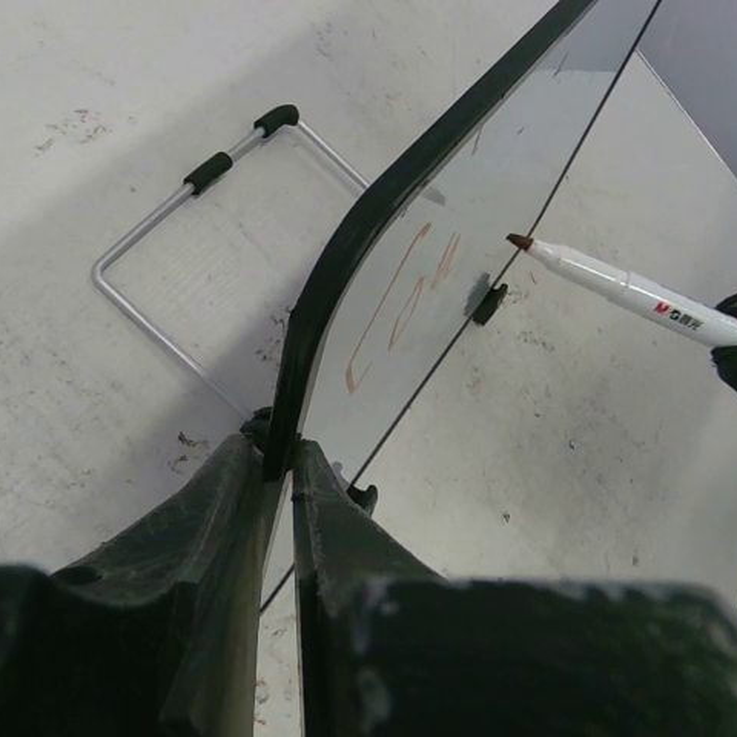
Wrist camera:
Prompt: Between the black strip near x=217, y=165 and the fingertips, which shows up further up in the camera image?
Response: the black strip near x=217, y=165

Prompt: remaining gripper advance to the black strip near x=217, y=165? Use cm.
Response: 21.6

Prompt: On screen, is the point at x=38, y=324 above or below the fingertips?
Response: above

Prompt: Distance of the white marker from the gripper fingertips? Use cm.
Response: 11.4

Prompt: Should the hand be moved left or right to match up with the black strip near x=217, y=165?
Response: left

